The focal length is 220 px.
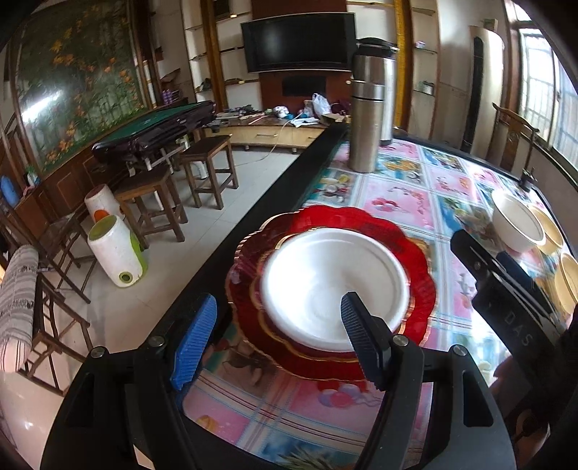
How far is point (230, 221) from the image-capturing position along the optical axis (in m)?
1.549

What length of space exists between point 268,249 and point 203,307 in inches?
5.89

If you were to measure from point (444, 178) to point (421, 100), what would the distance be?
2.038 meters

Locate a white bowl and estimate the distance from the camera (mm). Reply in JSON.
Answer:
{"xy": [332, 286], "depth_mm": 227}

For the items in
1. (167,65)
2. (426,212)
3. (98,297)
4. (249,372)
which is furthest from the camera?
(167,65)

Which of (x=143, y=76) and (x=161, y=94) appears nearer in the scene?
(x=143, y=76)

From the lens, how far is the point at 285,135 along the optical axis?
87.00 inches

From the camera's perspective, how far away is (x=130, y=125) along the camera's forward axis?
60.89 inches

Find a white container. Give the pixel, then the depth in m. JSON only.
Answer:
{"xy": [116, 250], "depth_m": 1.044}

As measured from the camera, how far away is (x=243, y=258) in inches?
8.70

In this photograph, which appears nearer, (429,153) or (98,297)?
(429,153)

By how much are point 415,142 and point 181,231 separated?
55.53 inches

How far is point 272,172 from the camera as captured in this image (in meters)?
2.012

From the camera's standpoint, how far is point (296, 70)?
78.12 inches

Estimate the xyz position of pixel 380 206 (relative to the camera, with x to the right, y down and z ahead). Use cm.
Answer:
(17.1, -5.0, 34.0)

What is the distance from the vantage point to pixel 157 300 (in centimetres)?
110.2

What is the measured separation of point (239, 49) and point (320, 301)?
9.834 ft

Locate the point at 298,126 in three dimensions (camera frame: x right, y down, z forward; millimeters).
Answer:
(212, -1136, 2092)

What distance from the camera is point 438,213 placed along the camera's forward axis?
318 mm
